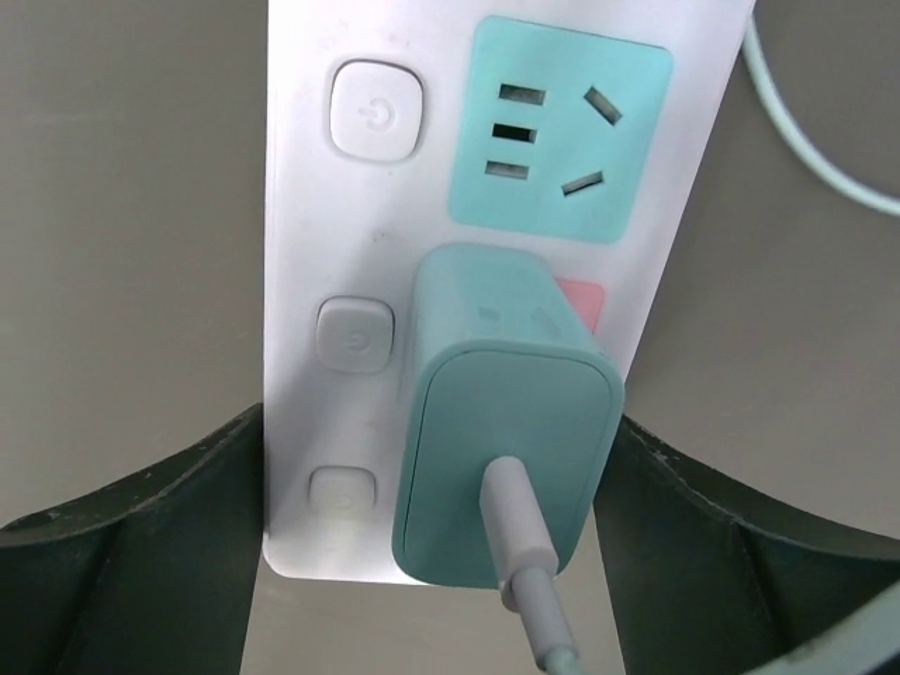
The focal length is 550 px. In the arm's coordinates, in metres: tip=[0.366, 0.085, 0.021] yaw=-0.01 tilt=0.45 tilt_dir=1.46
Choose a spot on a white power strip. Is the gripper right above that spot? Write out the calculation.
White power strip: pixel (373, 83)
Going straight down, the gripper lands at: (436, 416)
Gap right in the image ≈ -0.011 m
Gap up in the image ≈ 0.081 m
Image right, in the arm's axes = (cos(yaw), sin(yaw)) = (cos(-0.01), sin(-0.01)) = (1.000, -0.010)
Image up, in the arm's axes = (-sin(yaw), cos(yaw)) = (0.010, 1.000)
Move = gap right × image right + gap up × image up = -0.011 × (1.000, -0.010) + 0.081 × (0.010, 1.000) = (-0.010, 0.081) m
Target = tip + move = (0.366, 0.085) + (-0.010, 0.081) = (0.356, 0.166) m
Distance to move = √((-0.010)² + 0.081²) = 0.082 m
Lined up (within 0.02 m)? 0.082 ≥ 0.02, so no
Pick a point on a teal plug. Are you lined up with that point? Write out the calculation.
Teal plug: pixel (516, 380)
Going straight down, the gripper lands at: (436, 416)
Gap right in the image ≈ 0.011 m
Gap up in the image ≈ 0.040 m
Image right, in the arm's axes = (cos(yaw), sin(yaw)) = (cos(-0.01), sin(-0.01)) = (1.000, -0.010)
Image up, in the arm's axes = (-sin(yaw), cos(yaw)) = (0.010, 1.000)
Move = gap right × image right + gap up × image up = 0.011 × (1.000, -0.010) + 0.040 × (0.010, 1.000) = (0.011, 0.040) m
Target = tip + move = (0.366, 0.085) + (0.011, 0.040) = (0.377, 0.125) m
Distance to move = √(0.011² + 0.040²) = 0.041 m
Lined up (within 0.02 m)? 0.041 ≥ 0.02, so no
